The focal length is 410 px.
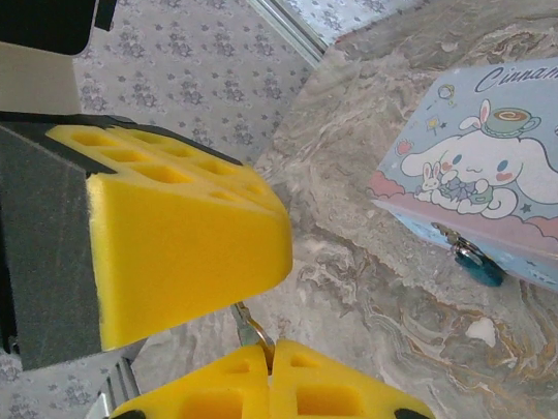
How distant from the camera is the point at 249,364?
8.1 centimetres

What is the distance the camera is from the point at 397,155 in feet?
1.082

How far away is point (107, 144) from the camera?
93 mm

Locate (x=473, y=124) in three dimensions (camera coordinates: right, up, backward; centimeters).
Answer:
(13.5, 5.9, -28.4)

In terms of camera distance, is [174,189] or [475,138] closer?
[174,189]

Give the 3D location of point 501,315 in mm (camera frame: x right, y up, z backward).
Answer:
(151, -72, -277)

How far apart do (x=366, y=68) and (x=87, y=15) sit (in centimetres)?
56.3

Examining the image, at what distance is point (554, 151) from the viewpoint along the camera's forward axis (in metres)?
0.227

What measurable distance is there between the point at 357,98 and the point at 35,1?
0.536 meters

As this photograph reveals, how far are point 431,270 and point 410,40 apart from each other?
1.210 feet

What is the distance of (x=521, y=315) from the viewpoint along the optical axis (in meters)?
0.267

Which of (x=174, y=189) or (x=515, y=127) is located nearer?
(x=174, y=189)

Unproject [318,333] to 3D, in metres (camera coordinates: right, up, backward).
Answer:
(0.039, -0.122, -0.396)

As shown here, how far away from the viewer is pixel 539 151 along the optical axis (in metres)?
0.235

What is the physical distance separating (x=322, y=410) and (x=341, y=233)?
1.262 feet

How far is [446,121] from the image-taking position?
1.007ft

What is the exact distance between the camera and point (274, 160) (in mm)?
697

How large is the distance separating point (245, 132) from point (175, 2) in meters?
0.261

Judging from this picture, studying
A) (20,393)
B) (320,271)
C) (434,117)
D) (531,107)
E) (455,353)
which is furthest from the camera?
(20,393)

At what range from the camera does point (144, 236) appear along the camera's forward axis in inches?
2.71

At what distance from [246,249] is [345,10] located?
2.320ft

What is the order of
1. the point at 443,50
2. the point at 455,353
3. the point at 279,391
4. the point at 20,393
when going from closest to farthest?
1. the point at 279,391
2. the point at 455,353
3. the point at 443,50
4. the point at 20,393

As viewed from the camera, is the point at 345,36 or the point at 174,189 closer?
the point at 174,189
